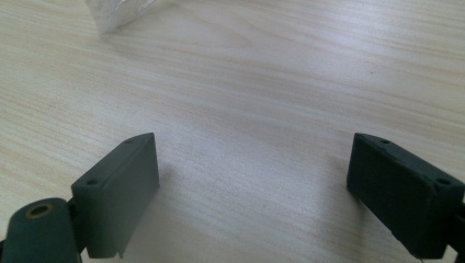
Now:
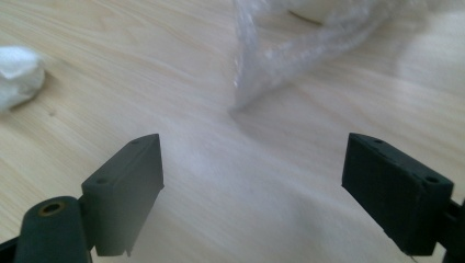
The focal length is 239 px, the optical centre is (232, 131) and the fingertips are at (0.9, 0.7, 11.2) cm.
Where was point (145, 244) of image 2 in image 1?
out of view
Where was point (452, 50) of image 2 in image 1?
out of view
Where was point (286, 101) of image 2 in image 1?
[166, 19]
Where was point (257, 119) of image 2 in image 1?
[134, 39]
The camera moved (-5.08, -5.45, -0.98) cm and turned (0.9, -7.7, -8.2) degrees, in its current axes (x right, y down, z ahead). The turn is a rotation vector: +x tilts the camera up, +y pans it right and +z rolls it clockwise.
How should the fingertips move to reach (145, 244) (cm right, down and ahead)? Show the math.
Same point in image 1: out of view, so can't triangulate
Depth by eye ≈ 13.0 cm
Right of the camera = (x - centre x) * depth / focal length = (145 - 232) * 13.0 / 239 = -4.7 cm
Down from the camera = (y - centre y) * depth / focal length = (244 - 131) * 13.0 / 239 = 6.1 cm
Offset = (right, down, depth) - fingertips = (-4.7, 6.1, 13.0) - (0.9, 0.7, 11.2) = (-5.6, 5.4, 1.8) cm
Between the fingers? no
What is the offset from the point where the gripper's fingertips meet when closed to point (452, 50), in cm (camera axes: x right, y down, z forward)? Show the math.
Same point in image 1: out of view, so can't triangulate
Depth by eye ≈ 18.9 cm
Right of the camera = (x - centre x) * depth / focal length = (452 - 232) * 18.9 / 239 = 17.4 cm
Down from the camera = (y - centre y) * depth / focal length = (50 - 131) * 18.9 / 239 = -6.4 cm
Offset = (right, down, depth) - fingertips = (17.4, -6.4, 18.9) - (0.9, 0.7, 11.2) = (16.5, -7.1, 7.7) cm
Between the fingers? no
